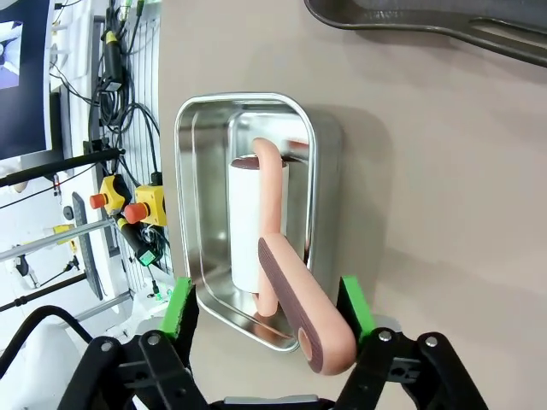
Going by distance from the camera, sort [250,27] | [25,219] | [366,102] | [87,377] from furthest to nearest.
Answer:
[25,219], [250,27], [366,102], [87,377]

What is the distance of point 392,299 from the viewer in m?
0.213

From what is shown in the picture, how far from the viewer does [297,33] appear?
0.206 metres

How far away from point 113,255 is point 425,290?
953mm

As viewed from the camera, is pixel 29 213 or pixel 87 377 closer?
pixel 87 377

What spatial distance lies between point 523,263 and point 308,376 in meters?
0.235

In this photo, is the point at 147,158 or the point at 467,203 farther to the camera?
the point at 147,158

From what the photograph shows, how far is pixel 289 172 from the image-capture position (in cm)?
23.6

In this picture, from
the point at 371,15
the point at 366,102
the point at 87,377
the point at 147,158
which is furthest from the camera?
the point at 147,158

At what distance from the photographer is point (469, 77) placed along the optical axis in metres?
0.145

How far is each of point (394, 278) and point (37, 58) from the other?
0.973 metres

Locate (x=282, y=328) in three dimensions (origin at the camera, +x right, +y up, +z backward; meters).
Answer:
(0.006, -0.096, -0.239)

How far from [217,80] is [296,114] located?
96 millimetres

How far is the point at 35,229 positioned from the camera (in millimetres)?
1364

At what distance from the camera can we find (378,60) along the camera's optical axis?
177 millimetres

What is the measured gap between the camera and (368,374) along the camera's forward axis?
8.0cm

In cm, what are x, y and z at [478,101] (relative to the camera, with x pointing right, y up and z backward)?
(11.8, 6.3, -14.6)

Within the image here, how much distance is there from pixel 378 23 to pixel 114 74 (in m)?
0.647

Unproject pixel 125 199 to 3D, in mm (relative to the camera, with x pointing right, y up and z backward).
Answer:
(-389, 27, -740)

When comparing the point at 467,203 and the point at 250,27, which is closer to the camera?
the point at 467,203

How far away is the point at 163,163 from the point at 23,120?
664 millimetres

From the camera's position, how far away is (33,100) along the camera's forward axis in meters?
0.640

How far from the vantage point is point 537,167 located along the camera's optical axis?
13.2 cm
